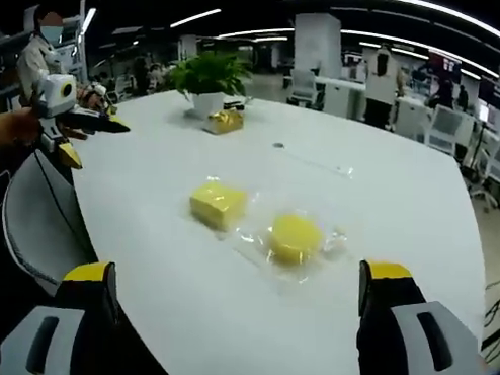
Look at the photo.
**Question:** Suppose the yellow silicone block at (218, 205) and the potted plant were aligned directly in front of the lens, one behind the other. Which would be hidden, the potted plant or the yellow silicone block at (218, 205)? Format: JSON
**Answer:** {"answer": "the potted plant"}

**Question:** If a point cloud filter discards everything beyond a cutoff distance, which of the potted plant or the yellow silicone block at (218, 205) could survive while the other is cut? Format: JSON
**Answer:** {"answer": "the yellow silicone block"}

